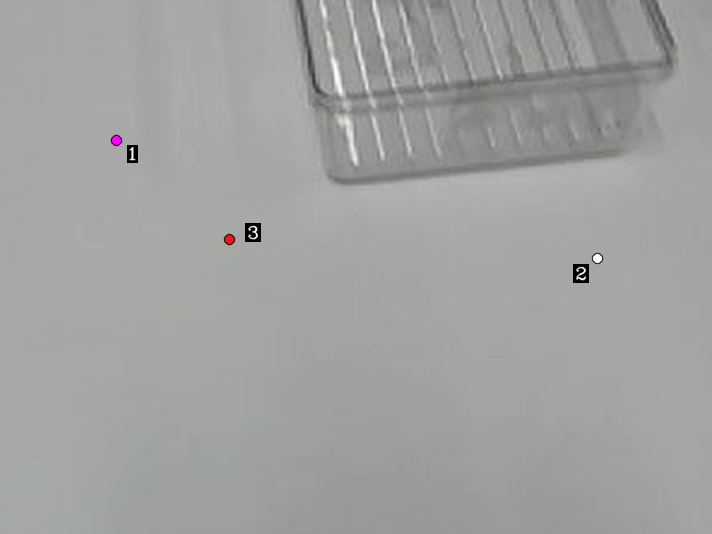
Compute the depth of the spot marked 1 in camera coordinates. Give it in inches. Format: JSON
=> {"value_in": 18.5}
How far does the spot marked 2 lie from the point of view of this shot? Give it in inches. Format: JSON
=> {"value_in": 17.4}
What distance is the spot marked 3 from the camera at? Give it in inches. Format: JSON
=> {"value_in": 17.4}
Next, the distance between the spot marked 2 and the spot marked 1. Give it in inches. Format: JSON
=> {"value_in": 7.6}
